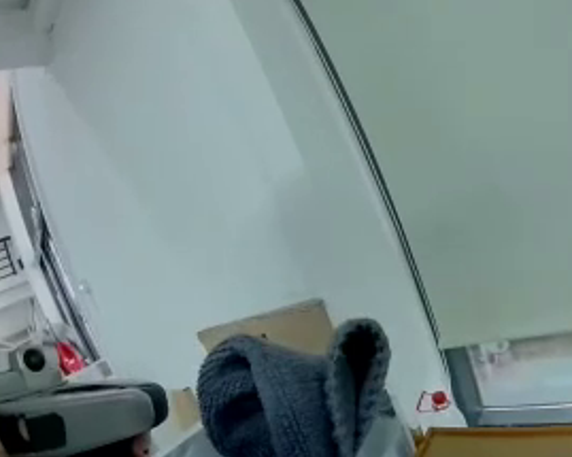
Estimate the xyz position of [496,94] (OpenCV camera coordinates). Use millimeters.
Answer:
(390, -279, 545)

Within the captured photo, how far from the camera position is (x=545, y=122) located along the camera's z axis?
1.610ft

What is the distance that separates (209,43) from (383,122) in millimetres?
441

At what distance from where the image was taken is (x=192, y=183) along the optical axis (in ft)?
2.909

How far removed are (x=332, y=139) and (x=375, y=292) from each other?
0.352m

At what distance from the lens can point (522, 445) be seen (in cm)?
37.4

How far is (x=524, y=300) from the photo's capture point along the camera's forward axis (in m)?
0.550

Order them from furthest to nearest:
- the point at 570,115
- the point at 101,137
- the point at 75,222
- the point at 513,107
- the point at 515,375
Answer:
the point at 75,222 → the point at 101,137 → the point at 515,375 → the point at 513,107 → the point at 570,115

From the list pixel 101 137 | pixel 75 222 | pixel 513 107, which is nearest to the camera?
pixel 513 107

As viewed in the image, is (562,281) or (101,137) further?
(101,137)

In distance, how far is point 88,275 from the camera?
190.9cm

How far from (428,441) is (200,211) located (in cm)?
78.9

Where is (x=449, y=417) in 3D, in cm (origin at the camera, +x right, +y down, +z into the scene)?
(35.1, 39.3, 54.4)

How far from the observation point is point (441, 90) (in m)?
0.619

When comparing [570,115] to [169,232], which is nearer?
[570,115]

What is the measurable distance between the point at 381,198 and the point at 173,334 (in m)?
0.955

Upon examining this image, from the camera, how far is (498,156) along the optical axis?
561 millimetres

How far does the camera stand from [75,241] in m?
1.932

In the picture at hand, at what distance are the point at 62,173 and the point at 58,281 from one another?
3.552 m

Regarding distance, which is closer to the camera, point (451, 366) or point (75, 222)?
point (451, 366)

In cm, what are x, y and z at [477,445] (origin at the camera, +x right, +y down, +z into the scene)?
(34.9, 38.1, 42.7)

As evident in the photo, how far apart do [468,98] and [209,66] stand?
1.873 feet

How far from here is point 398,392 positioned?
560 mm
